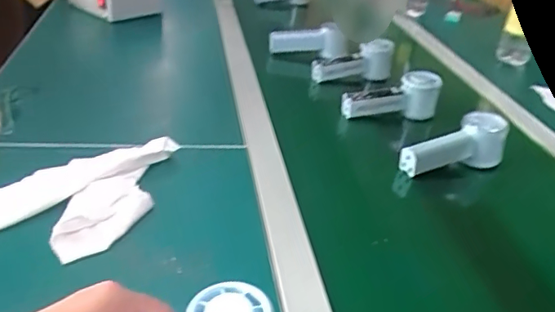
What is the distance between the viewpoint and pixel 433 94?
0.792 metres

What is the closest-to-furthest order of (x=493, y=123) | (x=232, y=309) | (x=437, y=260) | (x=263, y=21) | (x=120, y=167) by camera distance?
(x=232, y=309) → (x=120, y=167) → (x=493, y=123) → (x=437, y=260) → (x=263, y=21)

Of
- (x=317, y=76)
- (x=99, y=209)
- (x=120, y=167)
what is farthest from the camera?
(x=317, y=76)

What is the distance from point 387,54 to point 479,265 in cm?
38.8

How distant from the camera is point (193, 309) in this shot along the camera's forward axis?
34.9 centimetres

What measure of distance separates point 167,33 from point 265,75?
0.266 meters

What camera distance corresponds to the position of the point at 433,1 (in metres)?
1.397

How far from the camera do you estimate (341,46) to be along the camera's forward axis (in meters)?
1.020

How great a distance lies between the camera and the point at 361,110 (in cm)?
78.2

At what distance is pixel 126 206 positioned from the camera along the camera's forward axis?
1.692ft

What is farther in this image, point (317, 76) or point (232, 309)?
point (317, 76)

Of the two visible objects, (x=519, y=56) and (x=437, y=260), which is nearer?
(x=437, y=260)

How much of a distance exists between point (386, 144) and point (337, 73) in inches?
6.15

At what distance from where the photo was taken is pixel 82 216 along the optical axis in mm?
496

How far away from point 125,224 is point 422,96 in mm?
494

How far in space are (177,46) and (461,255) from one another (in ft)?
2.388

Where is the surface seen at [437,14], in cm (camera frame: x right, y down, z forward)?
(44.4, -39.2, 142.9)

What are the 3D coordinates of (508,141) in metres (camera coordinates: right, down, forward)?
(0.304, -0.019, 0.680)

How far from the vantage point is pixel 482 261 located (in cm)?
76.7

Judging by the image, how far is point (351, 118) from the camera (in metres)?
0.787

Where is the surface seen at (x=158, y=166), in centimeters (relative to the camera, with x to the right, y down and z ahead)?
(-13.9, 1.2, 60.5)

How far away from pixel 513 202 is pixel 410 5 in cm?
75.3

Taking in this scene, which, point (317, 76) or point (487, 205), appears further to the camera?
point (317, 76)
